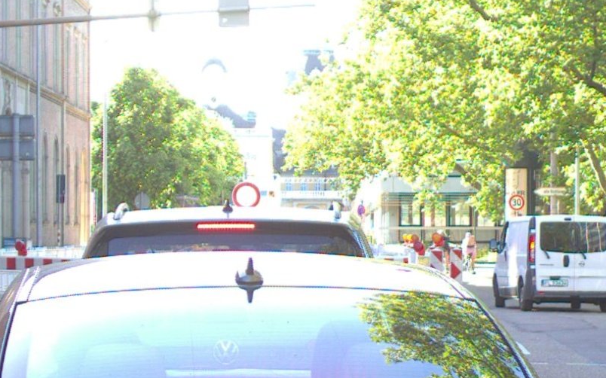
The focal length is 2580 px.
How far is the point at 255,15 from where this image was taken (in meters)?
48.0

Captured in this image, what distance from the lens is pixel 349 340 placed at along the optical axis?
7676 mm

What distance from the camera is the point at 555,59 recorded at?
7855 cm

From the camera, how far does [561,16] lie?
6581cm

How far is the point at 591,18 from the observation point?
65.6 metres

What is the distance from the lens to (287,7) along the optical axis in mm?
47899

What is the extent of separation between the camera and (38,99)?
73657 mm

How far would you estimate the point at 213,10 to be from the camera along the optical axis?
157ft
